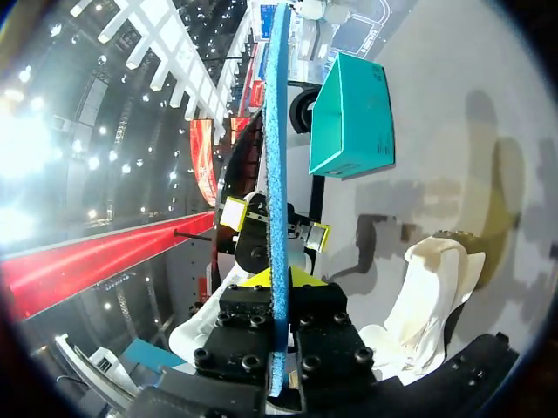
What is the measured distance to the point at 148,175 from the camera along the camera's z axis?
4.85 metres

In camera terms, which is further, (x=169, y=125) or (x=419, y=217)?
(x=169, y=125)

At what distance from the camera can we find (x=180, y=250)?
641.9 centimetres

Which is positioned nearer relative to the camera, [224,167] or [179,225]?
[224,167]

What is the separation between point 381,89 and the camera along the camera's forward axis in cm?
36.6

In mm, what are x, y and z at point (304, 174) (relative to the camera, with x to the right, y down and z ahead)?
(321, -393, 2726)

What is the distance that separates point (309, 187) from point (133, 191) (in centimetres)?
524.2

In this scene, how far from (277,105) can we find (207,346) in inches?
3.71

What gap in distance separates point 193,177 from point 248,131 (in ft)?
17.05

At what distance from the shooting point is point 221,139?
21.555 ft

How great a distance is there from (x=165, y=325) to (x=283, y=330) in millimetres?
8818

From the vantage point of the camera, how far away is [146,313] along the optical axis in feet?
14.55

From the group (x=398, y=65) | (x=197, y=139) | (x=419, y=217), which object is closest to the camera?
(x=419, y=217)

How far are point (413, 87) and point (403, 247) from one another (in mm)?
346

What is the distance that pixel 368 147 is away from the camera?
0.36 m

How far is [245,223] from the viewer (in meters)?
0.25

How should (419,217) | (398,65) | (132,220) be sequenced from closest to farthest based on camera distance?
1. (419,217)
2. (398,65)
3. (132,220)

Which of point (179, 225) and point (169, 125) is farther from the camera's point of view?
point (179, 225)

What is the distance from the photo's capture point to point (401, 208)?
33.8cm

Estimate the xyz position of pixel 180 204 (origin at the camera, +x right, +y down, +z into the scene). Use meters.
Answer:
(-4.067, 0.129, 6.514)

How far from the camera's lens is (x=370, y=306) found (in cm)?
38.4

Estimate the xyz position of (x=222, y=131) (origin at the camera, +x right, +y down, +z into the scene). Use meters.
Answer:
(-2.372, -2.753, 6.654)

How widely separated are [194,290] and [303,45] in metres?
10.02
